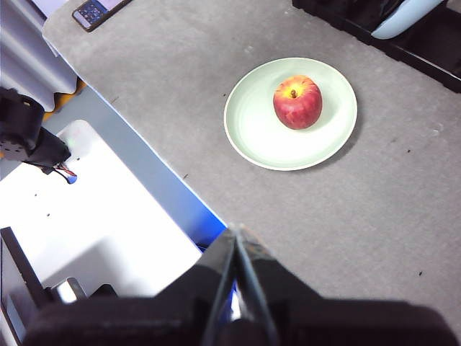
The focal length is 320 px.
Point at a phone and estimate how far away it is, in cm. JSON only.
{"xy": [96, 11], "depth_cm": 69.6}
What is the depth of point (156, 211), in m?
0.499
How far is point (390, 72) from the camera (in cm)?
51.1
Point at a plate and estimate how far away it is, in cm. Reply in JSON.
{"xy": [252, 122], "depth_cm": 52.7}
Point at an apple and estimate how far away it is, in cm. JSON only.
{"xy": [297, 101], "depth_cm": 44.7}
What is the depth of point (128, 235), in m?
0.491
